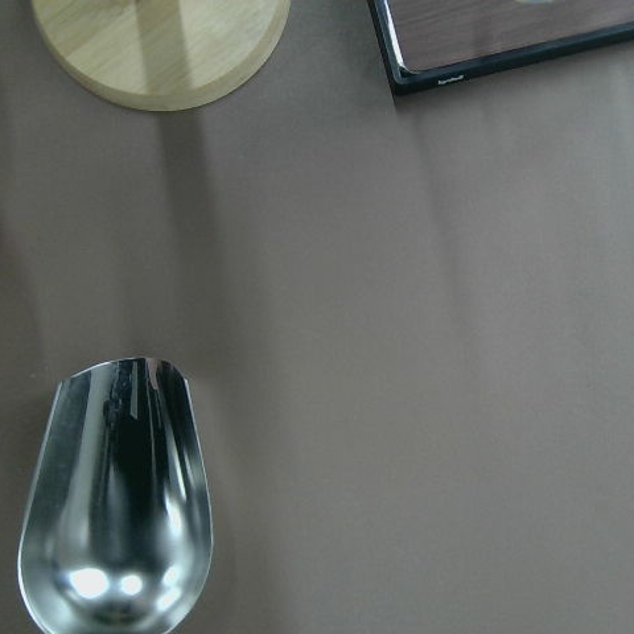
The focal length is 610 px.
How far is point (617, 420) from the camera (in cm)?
36.0
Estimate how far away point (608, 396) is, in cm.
36.0
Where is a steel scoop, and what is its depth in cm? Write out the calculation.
Pixel: (115, 542)
Edge pixels: (31, 495), (208, 495)
Size in the image = 208 - 31 = 177 px
Physical size ≈ 9.0 cm
Depth = focal length * physical size / size in the image = 610 * 9.0 / 177 = 31.0 cm
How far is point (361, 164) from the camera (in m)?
0.362
